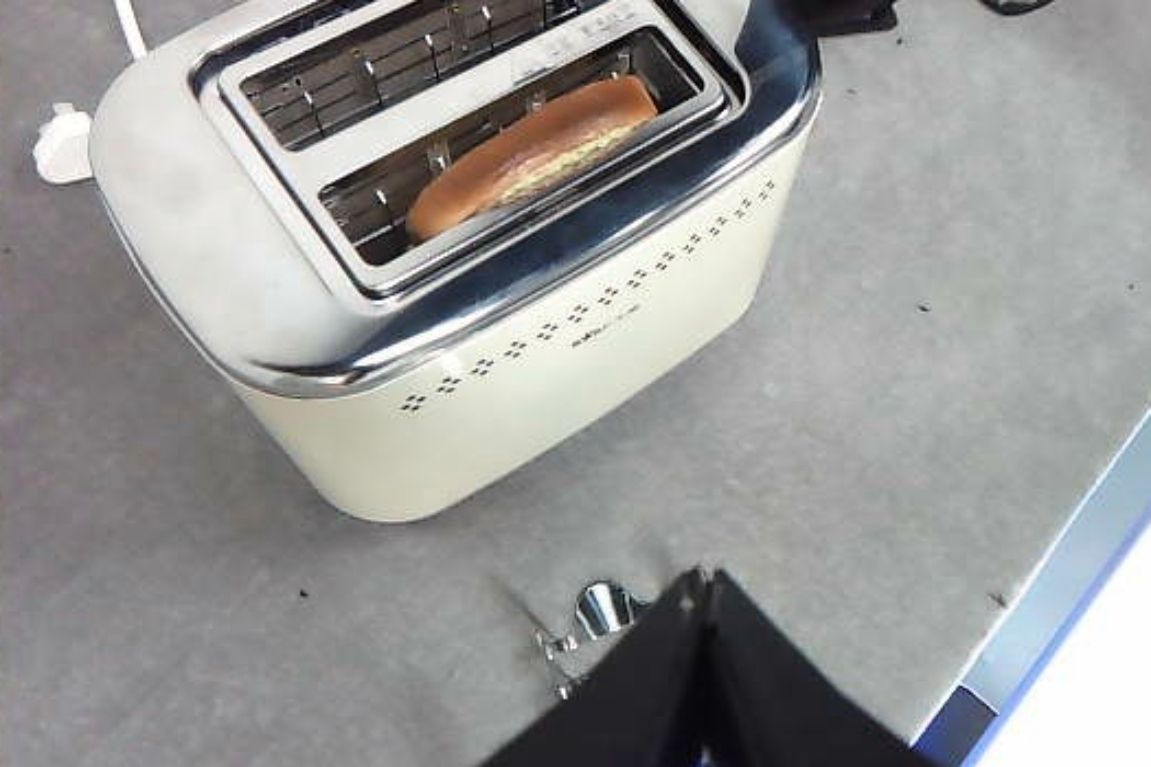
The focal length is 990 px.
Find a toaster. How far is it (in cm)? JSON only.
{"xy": [264, 150], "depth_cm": 33.4}
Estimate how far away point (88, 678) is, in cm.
43.5
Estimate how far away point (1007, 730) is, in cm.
47.2
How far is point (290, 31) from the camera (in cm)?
35.7
